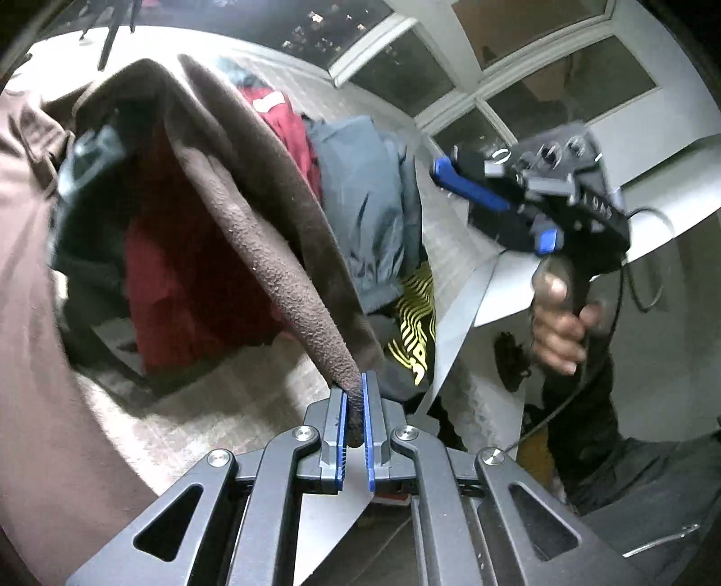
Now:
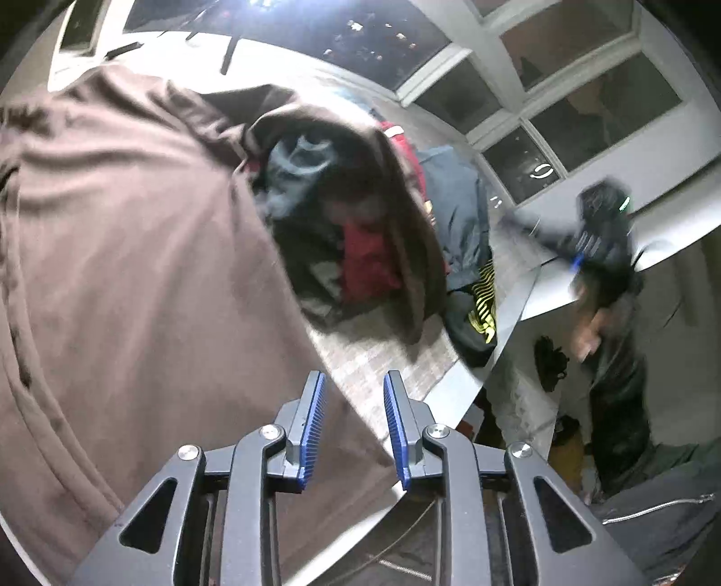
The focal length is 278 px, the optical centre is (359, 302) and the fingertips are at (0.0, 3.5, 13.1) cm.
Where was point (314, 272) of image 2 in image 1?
[100, 334]
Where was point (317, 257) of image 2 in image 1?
[103, 313]
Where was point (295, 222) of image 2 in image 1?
[74, 264]
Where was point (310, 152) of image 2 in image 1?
[83, 157]
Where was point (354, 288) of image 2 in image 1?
[153, 353]
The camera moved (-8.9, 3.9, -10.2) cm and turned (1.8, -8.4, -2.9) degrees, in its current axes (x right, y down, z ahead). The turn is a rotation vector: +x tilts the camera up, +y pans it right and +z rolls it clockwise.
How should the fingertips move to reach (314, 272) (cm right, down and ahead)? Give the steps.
Same point in image 1: (100, 334)
Lens distortion: too large to triangulate
Depth ≈ 22.1 cm
Right of the camera = (x - centre x) × depth / focal length = (314 - 359) × 22.1 / 278 = -3.6 cm
Down from the camera = (y - centre y) × depth / focal length = (272 - 302) × 22.1 / 278 = -2.4 cm
From the fingertips = (right, down, depth) - fingertips = (-3.6, -2.4, 22.1) - (0.0, 3.5, 13.1) = (-3.6, -5.9, 9.0) cm
Would the fingertips close on that exact spot? no
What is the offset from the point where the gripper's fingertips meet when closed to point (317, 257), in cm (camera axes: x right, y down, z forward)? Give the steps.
Same point in image 1: (103, 313)
Lens distortion: too large to triangulate
Depth ≈ 22.2 cm
Right of the camera = (x - centre x) × depth / focal length = (317 - 359) × 22.2 / 278 = -3.4 cm
Down from the camera = (y - centre y) × depth / focal length = (257 - 302) × 22.2 / 278 = -3.6 cm
From the fingertips = (right, down, depth) - fingertips = (-3.4, -3.6, 22.2) - (0.0, 3.5, 13.1) = (-3.4, -7.1, 9.1) cm
Would the fingertips close on that exact spot? no
